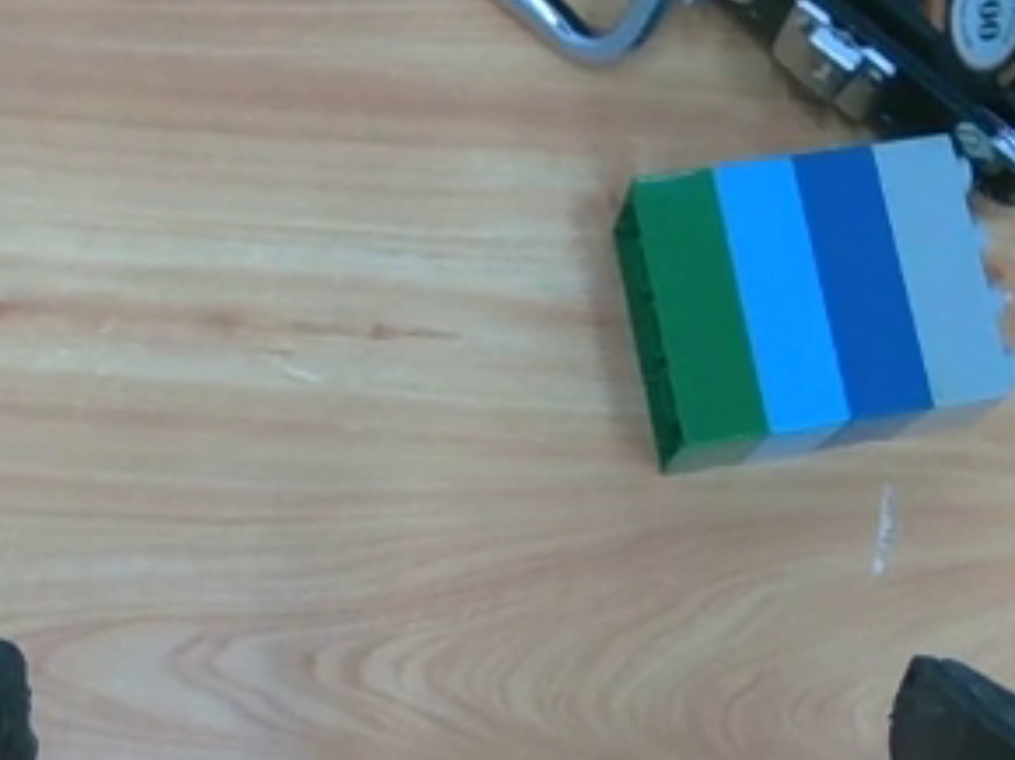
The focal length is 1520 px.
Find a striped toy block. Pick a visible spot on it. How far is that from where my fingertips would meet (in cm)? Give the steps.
Where the fingertips would meet: at (461, 688), depth: about 14.9 cm
Striped toy block: at (813, 302), depth: about 34.2 cm
Ahead = object depth - fingertip depth = 34.2 - 14.9 = 19.3 cm
Right of the fingertips: about 7.8 cm
Down from the fingertips: about -6.4 cm
Total distance = sqrt(ahead^2 + right^2 + down^2) = sqrt(19.3^2 + 7.8^2 + (-6.4)^2) = 21.8 cm
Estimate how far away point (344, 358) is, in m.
0.366
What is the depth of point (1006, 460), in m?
0.370
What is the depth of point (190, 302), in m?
0.367
